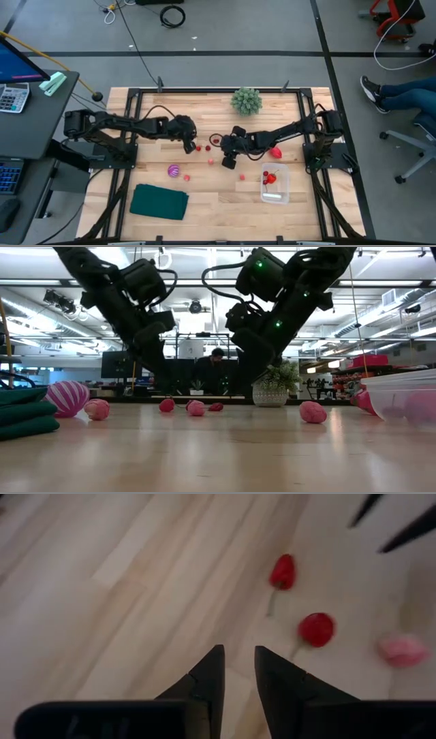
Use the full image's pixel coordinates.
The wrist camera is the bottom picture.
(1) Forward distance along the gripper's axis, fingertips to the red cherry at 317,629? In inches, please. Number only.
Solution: 2.1
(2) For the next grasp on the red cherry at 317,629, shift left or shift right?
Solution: right
